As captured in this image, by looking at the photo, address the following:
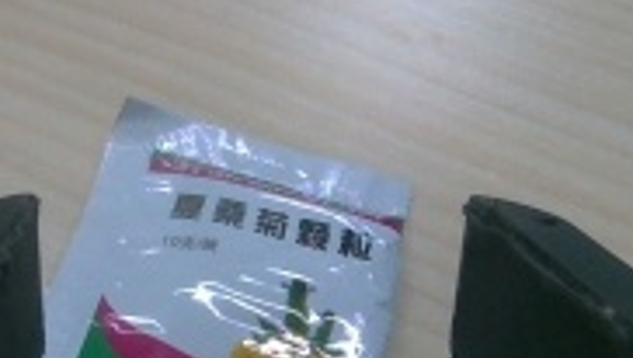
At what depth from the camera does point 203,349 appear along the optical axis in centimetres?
14.1

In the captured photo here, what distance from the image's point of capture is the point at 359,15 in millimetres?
220

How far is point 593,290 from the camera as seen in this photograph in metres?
0.079

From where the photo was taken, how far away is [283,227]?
0.162m

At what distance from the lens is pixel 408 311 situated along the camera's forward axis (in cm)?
16.6

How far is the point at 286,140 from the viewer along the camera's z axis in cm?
18.8

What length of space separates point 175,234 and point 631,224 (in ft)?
0.355

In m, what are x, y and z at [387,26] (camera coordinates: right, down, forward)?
(0.019, -0.043, 0.219)

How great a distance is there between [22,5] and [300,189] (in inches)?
3.77

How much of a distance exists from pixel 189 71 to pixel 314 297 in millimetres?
74

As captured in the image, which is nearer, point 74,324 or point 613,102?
point 74,324

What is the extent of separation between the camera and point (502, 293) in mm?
92

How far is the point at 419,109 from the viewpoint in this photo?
20.2cm

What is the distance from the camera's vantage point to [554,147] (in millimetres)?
202

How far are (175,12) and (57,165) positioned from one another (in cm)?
6.1

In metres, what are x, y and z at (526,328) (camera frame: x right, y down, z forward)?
(0.022, 0.016, 0.088)

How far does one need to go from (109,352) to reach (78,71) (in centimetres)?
8.3

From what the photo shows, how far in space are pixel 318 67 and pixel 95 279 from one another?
88mm

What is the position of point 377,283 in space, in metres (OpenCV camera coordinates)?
(0.012, 0.022, 0.160)
